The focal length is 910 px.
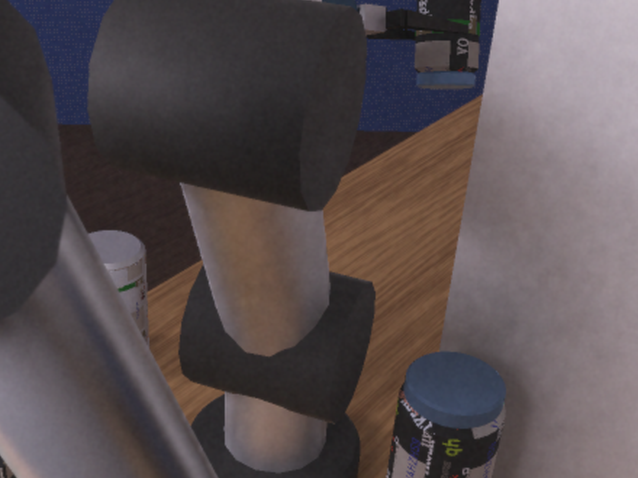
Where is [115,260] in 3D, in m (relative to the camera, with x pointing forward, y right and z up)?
(0.769, -0.175, -0.018)

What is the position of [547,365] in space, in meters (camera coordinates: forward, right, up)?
(0.646, 0.161, -0.090)

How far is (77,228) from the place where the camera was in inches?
10.44

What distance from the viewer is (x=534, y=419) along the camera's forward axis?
0.671m

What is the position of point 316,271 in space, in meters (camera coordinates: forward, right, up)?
(0.574, -0.001, -0.021)

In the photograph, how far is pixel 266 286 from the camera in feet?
1.813

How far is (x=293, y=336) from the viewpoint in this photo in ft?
1.976

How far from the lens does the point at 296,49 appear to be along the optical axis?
1.383 ft

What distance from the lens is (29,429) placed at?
267 millimetres

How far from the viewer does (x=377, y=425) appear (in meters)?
0.792

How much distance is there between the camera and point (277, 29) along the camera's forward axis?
1.412ft

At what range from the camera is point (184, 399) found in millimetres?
803
